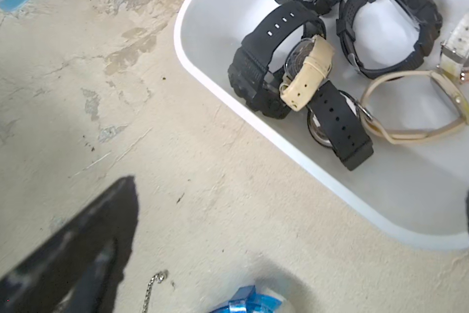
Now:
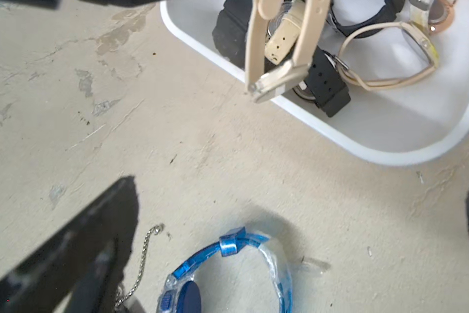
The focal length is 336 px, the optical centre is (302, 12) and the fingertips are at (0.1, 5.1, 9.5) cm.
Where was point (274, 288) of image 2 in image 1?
out of view
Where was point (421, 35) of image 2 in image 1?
[451, 86]
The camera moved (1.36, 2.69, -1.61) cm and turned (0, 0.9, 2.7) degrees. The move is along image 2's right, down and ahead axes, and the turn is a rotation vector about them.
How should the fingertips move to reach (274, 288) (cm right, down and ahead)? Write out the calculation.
Match in image 1: out of view, so can't triangulate
Depth ≈ 21.4 cm
Right of the camera ≈ -1.8 cm
Down from the camera ≈ 16.5 cm
From the fingertips = (right, down, depth) - fingertips = (-1.8, 16.5, 21.4) - (0.1, 5.1, 9.5) = (-1.9, 11.4, 11.9) cm
Would closing now pinch that exact spot? no
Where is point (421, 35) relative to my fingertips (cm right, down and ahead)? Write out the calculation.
Match in image 1: (451, 86)
Lens distortion: small
Without the rotation = (451, 86) rotated by (0, -0.9, -2.7) degrees = (448, 79)
Disparity in y = 79 - 35 = 44 px
Pixels from centre = 79 - 12 = 67 px
Depth = (focal length * move down - pixels from centre * move ahead) / disparity = (336 * 2.69 - 67 * (-1.61)) / 44 = (903.84 - (-107.87)) / 44 = 1011.71 / 44 = 23.0 cm
Right of the camera = (x - centre x) * depth / focal length = (421 - 302) * 23.0 / 336 = 8.1 cm
Down from the camera = (y - centre y) * depth / focal length = (35 - 12) * 23.0 / 336 = 1.6 cm
From the fingertips = (right, down, depth) - fingertips = (8.1, 1.6, 23.0) - (0.1, 5.1, 9.5) = (8.0, -3.5, 13.5) cm
Would closing now pinch that exact spot? no
